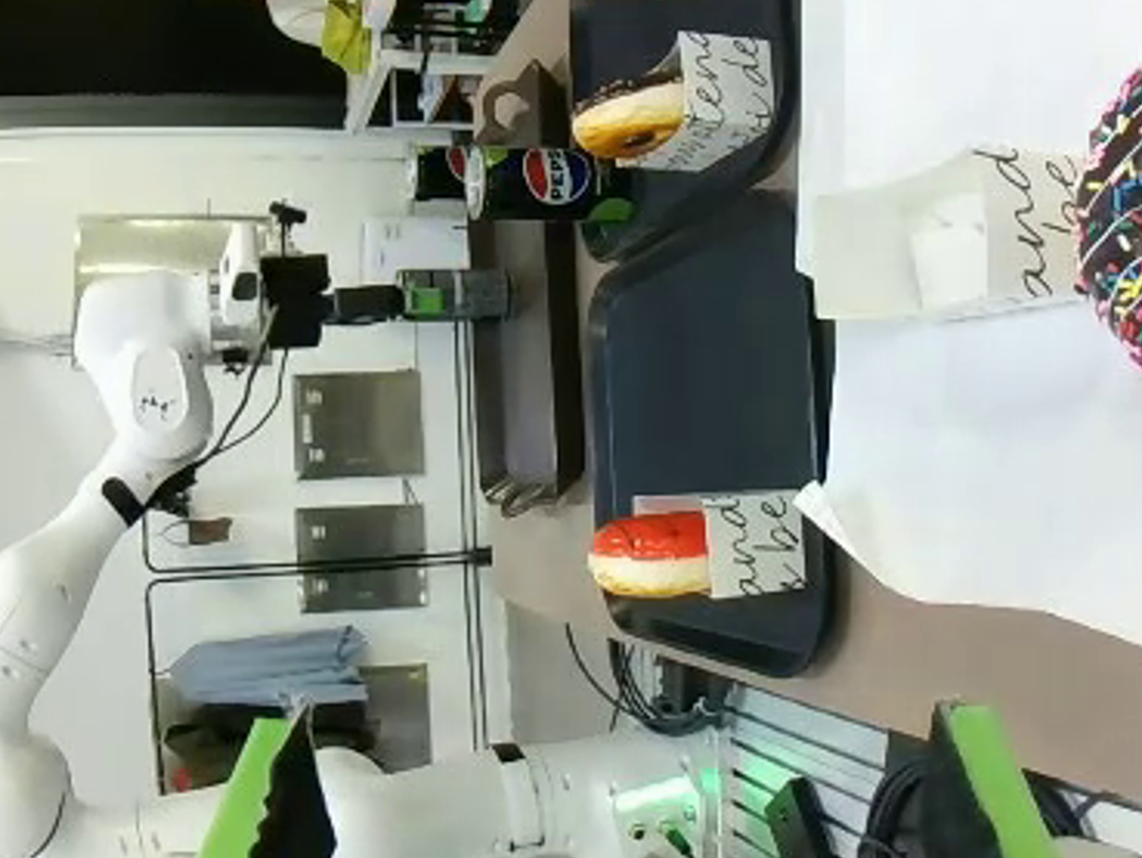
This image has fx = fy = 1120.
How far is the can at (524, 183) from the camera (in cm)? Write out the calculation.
Physical span ≈ 12.1 cm
Opposite edges: (465, 182), (632, 187)
Span in the image = √((632 - 465)² + (187 - 182)²) = 167 px
Depth = focal length · physical span / span in the image = 1120 · 12.1 / 167 = 81.1 cm
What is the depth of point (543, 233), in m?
0.991
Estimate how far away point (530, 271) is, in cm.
102.9
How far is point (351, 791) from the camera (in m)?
0.943
